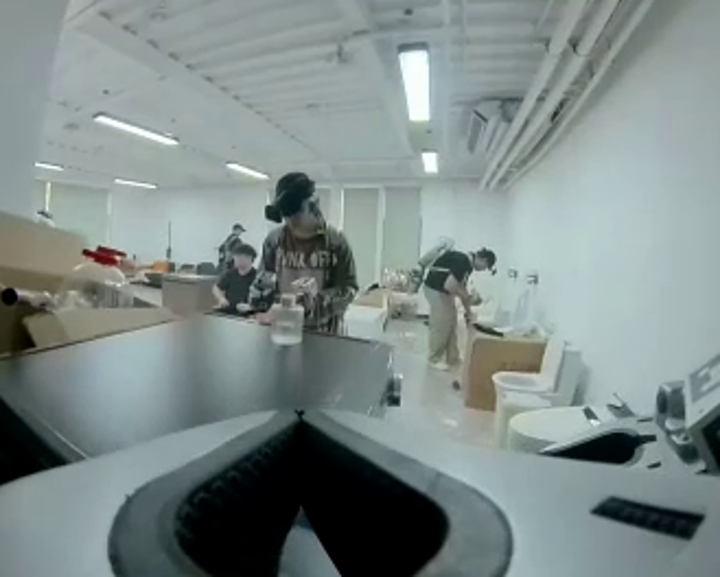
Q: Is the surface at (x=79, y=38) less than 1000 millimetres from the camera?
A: no
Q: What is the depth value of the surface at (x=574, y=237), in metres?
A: Approximately 2.675 metres.
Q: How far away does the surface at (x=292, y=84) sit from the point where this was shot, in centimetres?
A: Depth: 284.7 centimetres.
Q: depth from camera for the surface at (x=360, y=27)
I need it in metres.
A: I'd estimate 1.682 metres.
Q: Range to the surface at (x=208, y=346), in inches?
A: The depth is 23.7 inches.
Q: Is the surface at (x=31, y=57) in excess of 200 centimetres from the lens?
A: no
